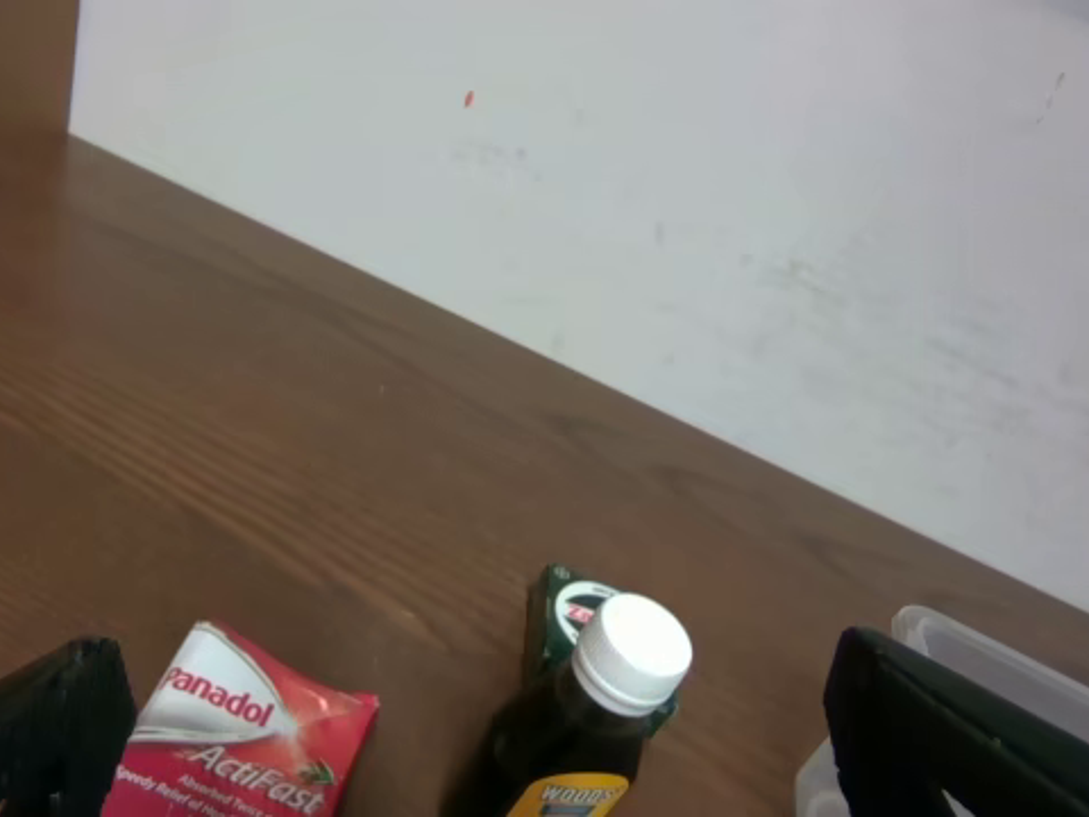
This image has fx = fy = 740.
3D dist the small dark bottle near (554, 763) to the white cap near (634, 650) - 0.045 m
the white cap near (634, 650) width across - 0.029 m
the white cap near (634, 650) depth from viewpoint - 0.204 m
